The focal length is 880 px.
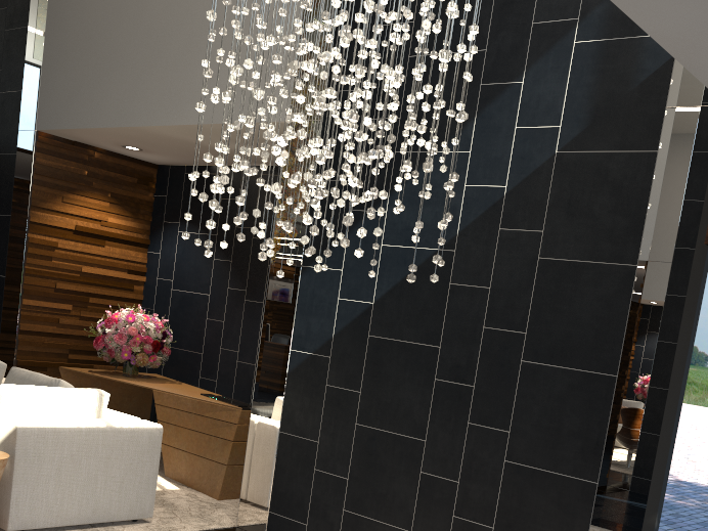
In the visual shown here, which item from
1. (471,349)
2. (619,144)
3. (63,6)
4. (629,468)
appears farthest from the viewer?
(63,6)

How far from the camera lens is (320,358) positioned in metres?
5.75

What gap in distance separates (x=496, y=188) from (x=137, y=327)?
4198 mm

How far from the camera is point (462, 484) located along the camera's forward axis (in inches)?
193

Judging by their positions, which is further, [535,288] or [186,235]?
[535,288]

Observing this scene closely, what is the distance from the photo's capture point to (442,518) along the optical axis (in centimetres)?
495

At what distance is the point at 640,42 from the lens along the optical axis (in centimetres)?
462

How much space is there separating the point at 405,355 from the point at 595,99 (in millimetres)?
1753

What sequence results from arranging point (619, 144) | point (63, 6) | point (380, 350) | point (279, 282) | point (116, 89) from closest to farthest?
point (619, 144) < point (380, 350) < point (279, 282) < point (116, 89) < point (63, 6)

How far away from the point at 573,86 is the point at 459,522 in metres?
2.43

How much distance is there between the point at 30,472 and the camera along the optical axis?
16.9 feet

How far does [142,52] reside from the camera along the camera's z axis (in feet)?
24.3

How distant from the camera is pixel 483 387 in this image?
490cm

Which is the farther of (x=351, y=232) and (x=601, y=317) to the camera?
(x=351, y=232)

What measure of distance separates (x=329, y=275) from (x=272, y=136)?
1491mm

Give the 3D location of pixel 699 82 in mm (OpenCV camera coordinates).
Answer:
(1649, -858, 4388)

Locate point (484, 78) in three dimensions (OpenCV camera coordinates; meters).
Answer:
(0.74, -1.03, 5.22)

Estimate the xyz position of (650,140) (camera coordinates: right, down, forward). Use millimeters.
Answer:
(1466, -605, 4502)

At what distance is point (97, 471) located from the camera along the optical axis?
18.0 feet

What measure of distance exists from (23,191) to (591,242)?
5693mm

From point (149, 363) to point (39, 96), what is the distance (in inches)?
99.2

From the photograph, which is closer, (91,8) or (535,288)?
(535,288)

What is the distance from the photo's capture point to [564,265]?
15.4 ft
